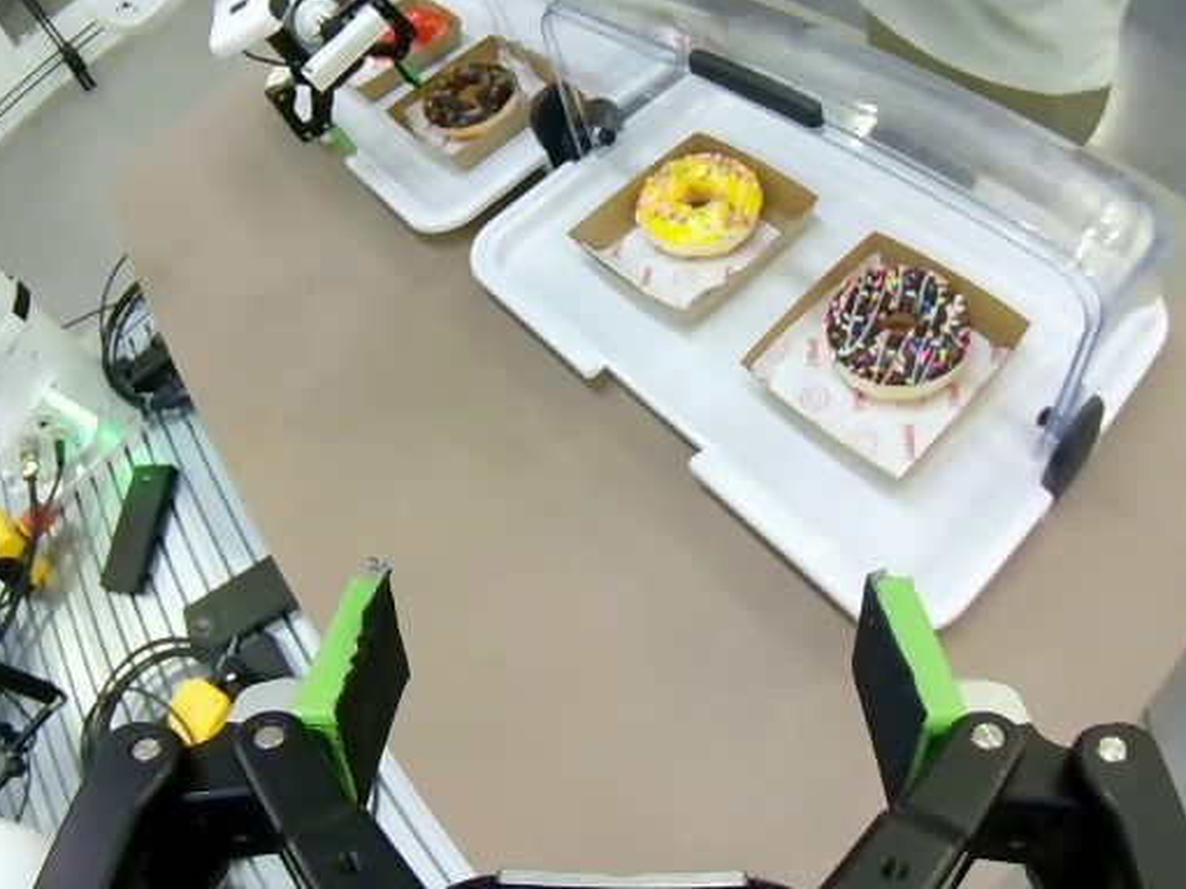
Against the white display tray at (943, 528), in depth from the camera, the sprinkled dark donut at (469, 94) is farther.
Taking the white display tray at (943, 528) as reference, the yellow donut at (702, 203) appears on the left side in the photo.
direction to move the sprinkled dark donut at (469, 94) to reach the white display tray at (943, 528), left or right: right
For the sprinkled dark donut at (469, 94) versus the white display tray at (943, 528) in the camera frame, the vertical direction is up.
The way the white display tray at (943, 528) must go, vertically in the frame, to land at the yellow donut at (702, 203) is up.
